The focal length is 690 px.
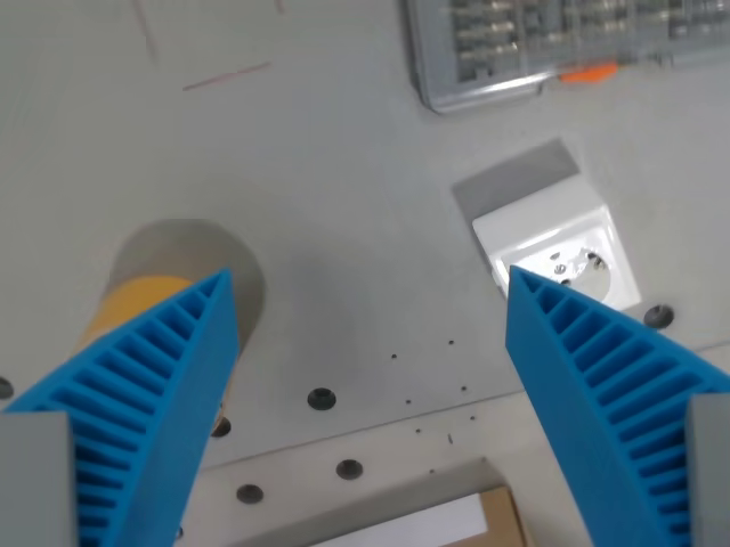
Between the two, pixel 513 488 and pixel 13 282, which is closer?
pixel 13 282

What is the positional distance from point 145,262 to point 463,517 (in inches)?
10.33

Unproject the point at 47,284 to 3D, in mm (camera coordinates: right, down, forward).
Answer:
(-181, 2, 392)

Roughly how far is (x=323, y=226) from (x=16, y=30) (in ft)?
0.577

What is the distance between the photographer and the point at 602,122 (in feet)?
1.182

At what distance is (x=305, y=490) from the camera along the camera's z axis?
47.1cm

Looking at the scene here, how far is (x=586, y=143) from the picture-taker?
1.198 feet

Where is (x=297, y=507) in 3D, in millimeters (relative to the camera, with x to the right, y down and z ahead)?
(-49, 157, 478)

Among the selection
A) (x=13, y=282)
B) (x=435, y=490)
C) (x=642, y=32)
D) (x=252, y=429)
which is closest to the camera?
(x=642, y=32)

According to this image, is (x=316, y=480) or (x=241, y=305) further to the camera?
(x=316, y=480)

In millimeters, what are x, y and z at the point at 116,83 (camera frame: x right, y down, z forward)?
(-124, -98, 344)

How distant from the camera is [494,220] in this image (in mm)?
371

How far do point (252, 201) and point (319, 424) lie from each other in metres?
0.157

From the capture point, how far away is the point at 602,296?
1.156 ft

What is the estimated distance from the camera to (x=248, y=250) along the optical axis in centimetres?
38.7

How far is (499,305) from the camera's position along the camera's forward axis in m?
0.409

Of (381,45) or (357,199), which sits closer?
(381,45)

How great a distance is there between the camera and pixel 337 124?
1.170 ft

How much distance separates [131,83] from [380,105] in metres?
0.124

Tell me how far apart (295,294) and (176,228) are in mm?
76

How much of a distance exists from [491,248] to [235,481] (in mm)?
244

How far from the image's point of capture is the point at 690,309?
16.33 inches

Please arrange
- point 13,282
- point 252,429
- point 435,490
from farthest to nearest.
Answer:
point 435,490 → point 252,429 → point 13,282
